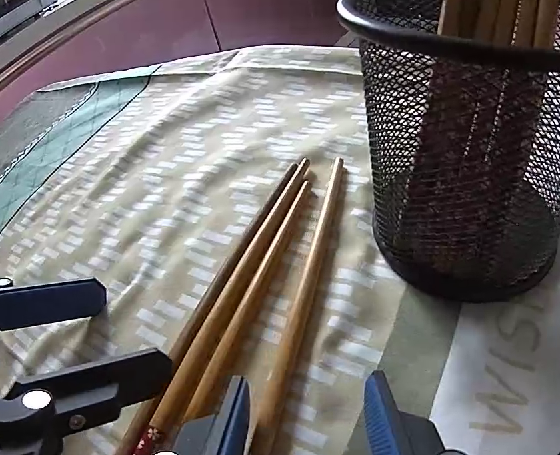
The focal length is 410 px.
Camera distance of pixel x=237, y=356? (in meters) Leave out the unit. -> 0.145
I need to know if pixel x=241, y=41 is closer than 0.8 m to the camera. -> No
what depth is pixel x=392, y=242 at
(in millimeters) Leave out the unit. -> 153
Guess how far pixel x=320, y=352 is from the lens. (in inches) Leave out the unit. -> 5.5
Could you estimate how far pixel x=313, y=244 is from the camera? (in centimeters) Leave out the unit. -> 17.1
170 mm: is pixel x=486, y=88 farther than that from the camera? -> No
